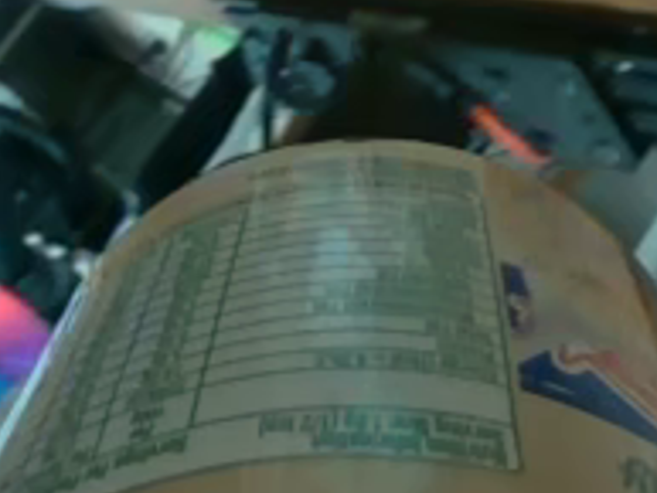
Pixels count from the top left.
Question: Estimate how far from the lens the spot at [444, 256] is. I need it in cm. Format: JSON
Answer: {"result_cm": 9.1}

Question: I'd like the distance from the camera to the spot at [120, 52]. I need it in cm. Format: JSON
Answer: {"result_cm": 377.5}

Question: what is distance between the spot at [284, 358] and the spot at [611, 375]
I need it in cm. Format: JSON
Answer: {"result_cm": 2.5}

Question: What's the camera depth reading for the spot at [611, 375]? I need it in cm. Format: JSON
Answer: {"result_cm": 8.5}

